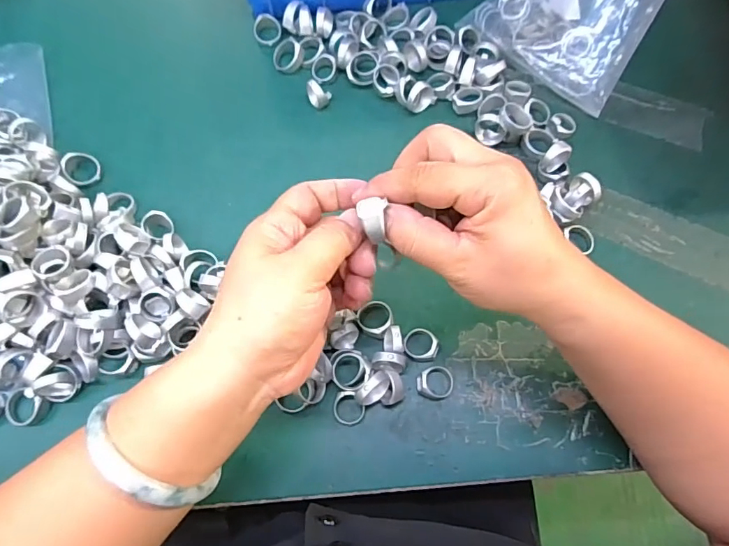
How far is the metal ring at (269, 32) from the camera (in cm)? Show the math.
Endpoints: (267, 13), (267, 47)
Real size ≈ 2.9 cm
Apparent size = 47 − 13 = 34 px
Focal length ≈ 470 px
Depth = focal length × real size / apparent size = 470 × 2.9 / 34 = 40.1 cm
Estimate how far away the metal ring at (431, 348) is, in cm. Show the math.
Endpoints: (403, 344), (439, 344)
Real size ≈ 2.5 cm
Apparent size = 439 − 403 = 36 px
Depth = focal length × real size / apparent size = 470 × 2.5 / 36 = 32.6 cm
